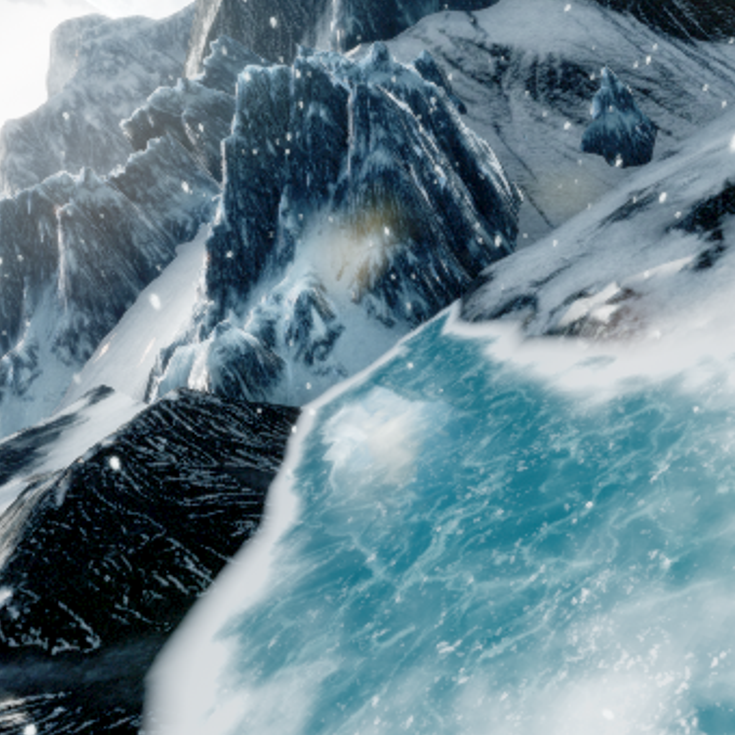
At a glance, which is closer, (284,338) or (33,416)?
(284,338)

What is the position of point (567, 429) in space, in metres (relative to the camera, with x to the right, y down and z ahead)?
(1.85, 0.55, 6.22)

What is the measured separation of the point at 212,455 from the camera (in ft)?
28.2

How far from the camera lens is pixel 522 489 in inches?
230

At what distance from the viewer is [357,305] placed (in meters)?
12.4

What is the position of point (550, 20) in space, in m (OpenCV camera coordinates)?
(4.82, -9.19, 16.91)

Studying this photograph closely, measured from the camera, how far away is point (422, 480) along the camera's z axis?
705 cm

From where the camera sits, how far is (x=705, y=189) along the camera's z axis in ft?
28.6

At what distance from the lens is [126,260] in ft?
81.7

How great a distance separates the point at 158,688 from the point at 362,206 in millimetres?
9884

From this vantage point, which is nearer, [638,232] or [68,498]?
[68,498]

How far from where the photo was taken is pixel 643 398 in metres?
5.92

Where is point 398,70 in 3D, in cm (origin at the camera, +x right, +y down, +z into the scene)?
(75, -697, 1554)

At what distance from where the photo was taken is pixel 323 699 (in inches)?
189

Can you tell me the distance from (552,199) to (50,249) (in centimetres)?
1895

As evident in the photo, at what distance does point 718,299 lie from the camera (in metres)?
6.46

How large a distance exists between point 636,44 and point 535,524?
47.4 ft

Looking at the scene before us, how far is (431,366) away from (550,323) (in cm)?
238

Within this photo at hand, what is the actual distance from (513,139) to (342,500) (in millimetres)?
11007

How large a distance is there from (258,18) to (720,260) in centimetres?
3282

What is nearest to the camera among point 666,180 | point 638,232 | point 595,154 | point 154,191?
point 638,232

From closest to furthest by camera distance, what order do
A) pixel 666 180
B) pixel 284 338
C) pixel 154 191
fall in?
pixel 666 180
pixel 284 338
pixel 154 191
